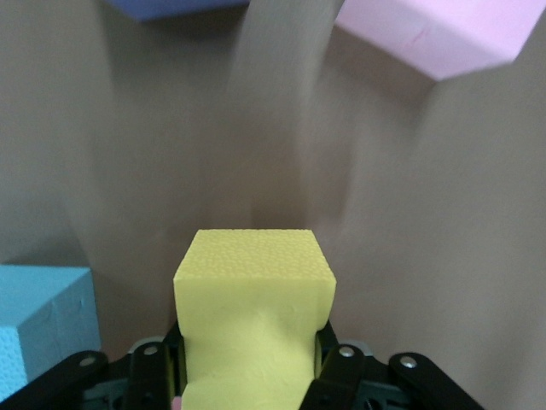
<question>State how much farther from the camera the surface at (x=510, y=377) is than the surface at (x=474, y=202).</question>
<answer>3.1 cm.</answer>
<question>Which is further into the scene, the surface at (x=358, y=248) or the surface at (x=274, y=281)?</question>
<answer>The surface at (x=358, y=248).</answer>
